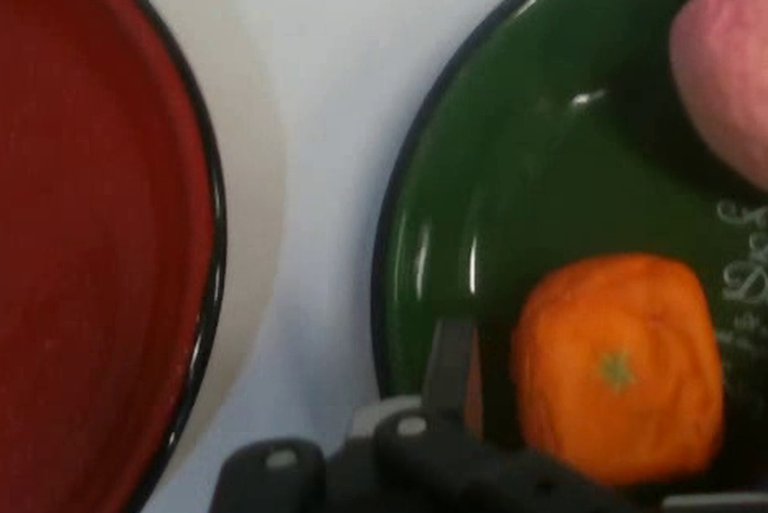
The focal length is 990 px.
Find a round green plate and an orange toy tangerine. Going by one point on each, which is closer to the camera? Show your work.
Round green plate: pixel (552, 152), depth ≈ 30.2 cm
Orange toy tangerine: pixel (615, 357), depth ≈ 24.2 cm
Compare the depths: 24.2 < 30.2
Answer: orange toy tangerine
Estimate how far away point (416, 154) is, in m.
0.28
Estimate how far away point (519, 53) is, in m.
0.29
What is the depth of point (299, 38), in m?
0.32
